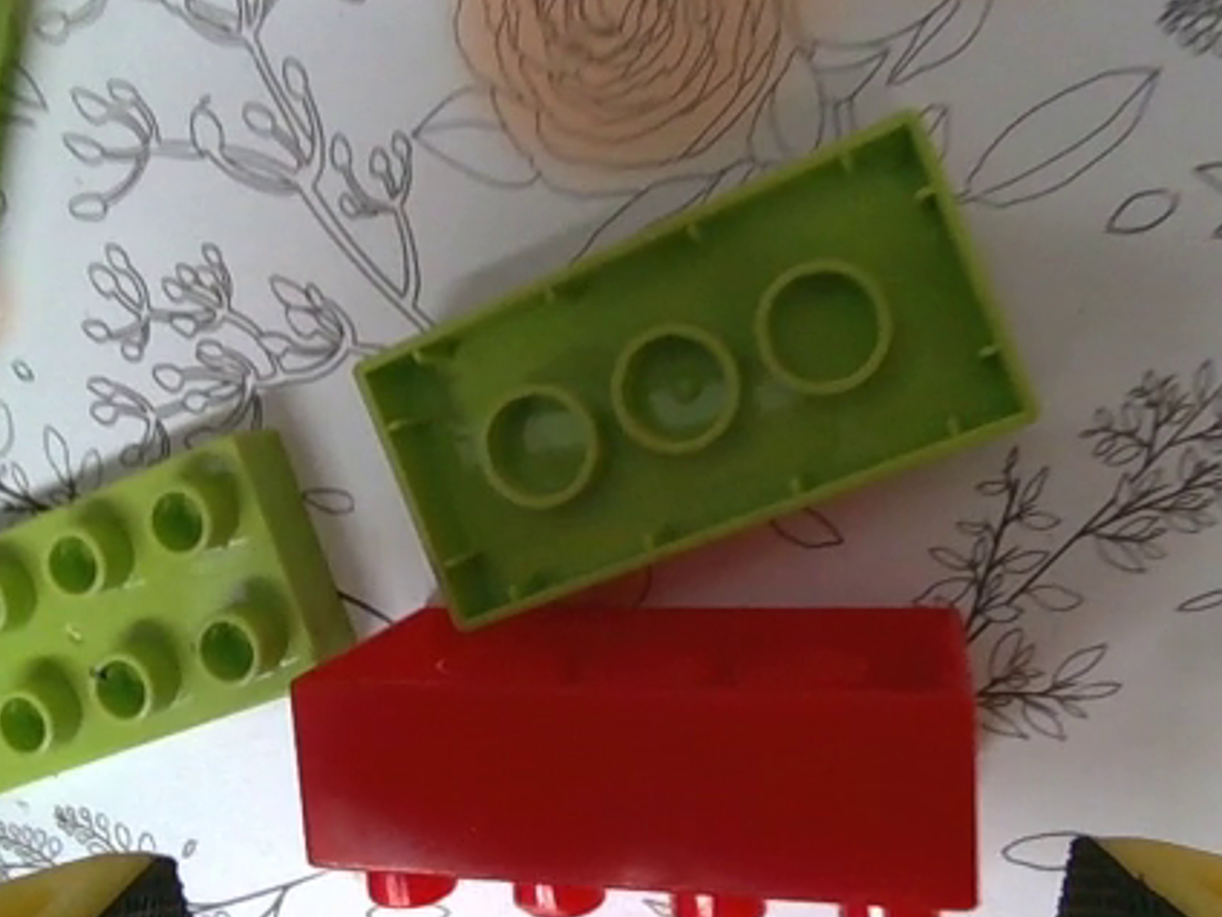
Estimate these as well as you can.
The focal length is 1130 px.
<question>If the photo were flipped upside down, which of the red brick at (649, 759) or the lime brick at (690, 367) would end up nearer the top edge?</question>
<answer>the red brick</answer>
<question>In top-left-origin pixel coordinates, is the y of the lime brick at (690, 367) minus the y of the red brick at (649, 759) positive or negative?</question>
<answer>negative</answer>
